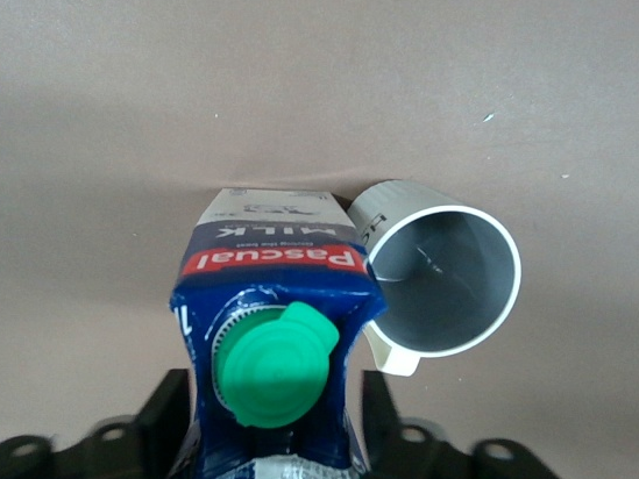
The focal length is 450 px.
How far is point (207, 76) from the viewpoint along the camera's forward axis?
0.28 metres

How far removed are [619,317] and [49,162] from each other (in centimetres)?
42.7

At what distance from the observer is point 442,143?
30.3 centimetres

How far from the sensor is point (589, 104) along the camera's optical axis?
305 millimetres

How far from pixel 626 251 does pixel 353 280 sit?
11.90 inches

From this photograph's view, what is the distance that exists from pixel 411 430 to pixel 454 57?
247 millimetres

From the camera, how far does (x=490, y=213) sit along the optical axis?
0.32m

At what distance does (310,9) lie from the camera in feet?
0.89

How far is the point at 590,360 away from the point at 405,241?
7.53 inches

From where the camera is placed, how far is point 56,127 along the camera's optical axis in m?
0.28

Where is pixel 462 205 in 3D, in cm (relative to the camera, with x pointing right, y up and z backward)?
(6.7, 1.6, -21.4)

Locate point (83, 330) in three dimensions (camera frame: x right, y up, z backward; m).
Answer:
(-0.170, -0.066, -0.317)

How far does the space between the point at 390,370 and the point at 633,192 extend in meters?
0.23

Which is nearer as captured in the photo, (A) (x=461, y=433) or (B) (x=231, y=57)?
(B) (x=231, y=57)

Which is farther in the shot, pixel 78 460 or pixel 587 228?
pixel 587 228

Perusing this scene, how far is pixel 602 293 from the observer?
347 millimetres

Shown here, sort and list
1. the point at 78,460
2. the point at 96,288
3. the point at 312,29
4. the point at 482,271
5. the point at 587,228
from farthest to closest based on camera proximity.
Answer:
the point at 587,228, the point at 96,288, the point at 312,29, the point at 482,271, the point at 78,460

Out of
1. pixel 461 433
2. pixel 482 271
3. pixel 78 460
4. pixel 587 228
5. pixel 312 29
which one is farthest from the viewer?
pixel 461 433

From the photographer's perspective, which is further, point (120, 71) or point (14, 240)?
point (14, 240)

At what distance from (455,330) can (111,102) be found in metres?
0.25

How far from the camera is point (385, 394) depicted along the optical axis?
14.0 centimetres

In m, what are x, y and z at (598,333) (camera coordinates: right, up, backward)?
(0.217, -0.073, -0.356)

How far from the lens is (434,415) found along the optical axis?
0.36 meters
